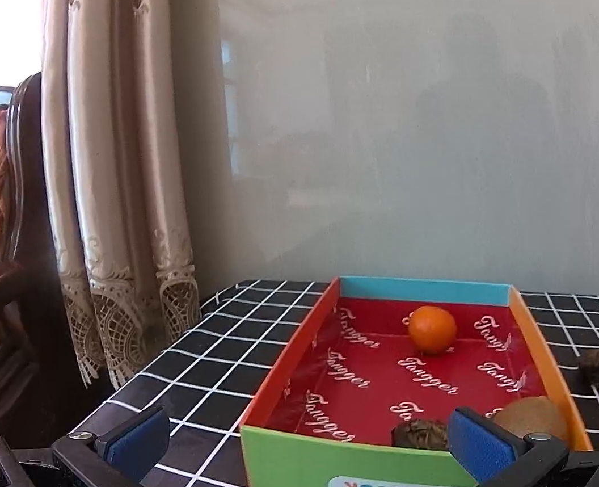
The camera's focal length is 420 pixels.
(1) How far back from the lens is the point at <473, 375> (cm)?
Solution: That's 31.4 centimetres.
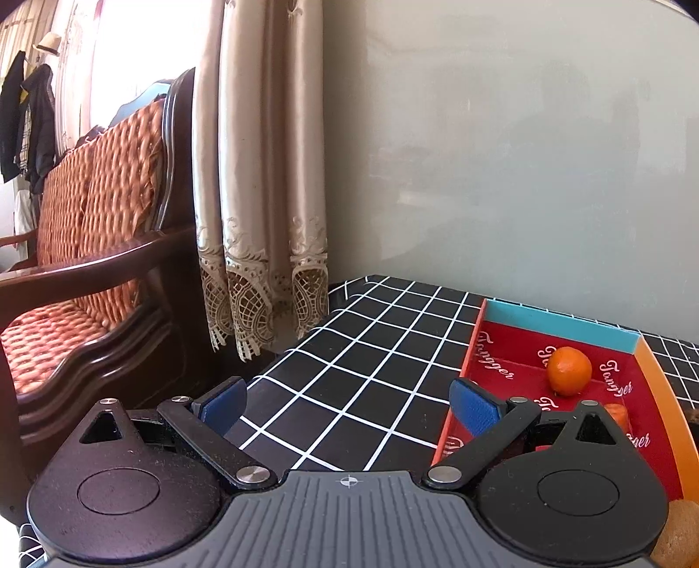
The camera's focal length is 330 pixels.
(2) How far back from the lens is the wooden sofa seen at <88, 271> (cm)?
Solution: That's 34.7 centimetres.
